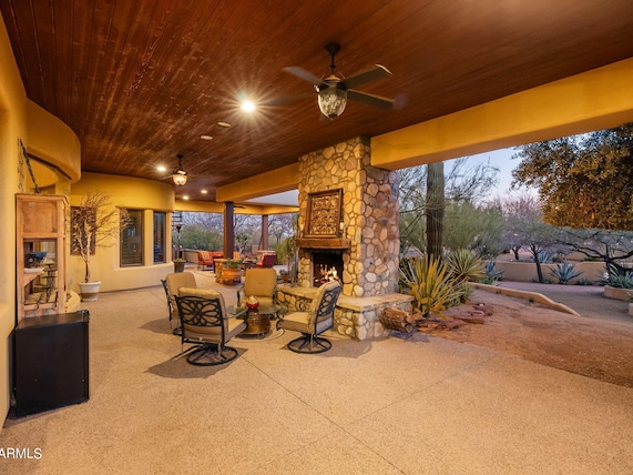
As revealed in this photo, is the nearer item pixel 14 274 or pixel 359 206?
pixel 14 274

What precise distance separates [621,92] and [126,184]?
976 centimetres

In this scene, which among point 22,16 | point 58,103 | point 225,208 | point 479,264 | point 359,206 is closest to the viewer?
point 22,16

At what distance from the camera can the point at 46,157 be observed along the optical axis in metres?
4.30

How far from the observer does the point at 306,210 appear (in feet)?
20.4

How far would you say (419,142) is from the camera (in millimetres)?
4513

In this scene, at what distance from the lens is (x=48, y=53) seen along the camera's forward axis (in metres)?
2.87

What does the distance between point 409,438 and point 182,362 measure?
271 cm

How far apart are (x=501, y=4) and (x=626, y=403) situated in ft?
11.6

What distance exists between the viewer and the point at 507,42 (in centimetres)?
262

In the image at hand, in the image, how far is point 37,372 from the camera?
2.80m

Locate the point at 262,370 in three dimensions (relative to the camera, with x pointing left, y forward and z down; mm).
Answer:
(605, 3700, 1476)

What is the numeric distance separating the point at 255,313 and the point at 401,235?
4984 mm

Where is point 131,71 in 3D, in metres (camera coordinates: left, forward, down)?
(1.76, 3.17, -1.58)

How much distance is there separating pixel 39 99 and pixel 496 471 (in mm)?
5614

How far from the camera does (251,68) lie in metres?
3.08

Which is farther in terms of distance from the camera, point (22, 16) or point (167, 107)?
point (167, 107)

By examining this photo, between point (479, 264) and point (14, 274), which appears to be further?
point (479, 264)

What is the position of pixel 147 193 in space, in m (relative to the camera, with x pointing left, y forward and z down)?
(4.71, 9.29, -1.22)

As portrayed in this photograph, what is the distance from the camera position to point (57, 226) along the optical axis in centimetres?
341

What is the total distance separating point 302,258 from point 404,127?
3.00m

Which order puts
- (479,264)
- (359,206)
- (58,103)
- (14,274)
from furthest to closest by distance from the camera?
(479,264), (359,206), (58,103), (14,274)

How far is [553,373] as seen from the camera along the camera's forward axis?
12.1 feet
